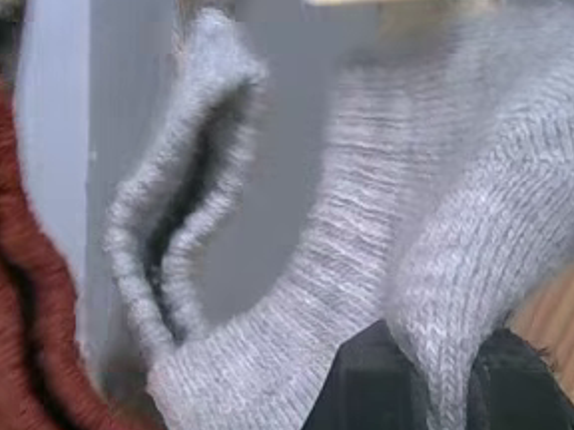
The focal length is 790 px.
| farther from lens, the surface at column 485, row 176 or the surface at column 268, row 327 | The surface at column 268, row 327. |
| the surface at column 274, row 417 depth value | 10.8 cm. |
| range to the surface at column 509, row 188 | 8.9 cm. |
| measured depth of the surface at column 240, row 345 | 11.8 cm. |
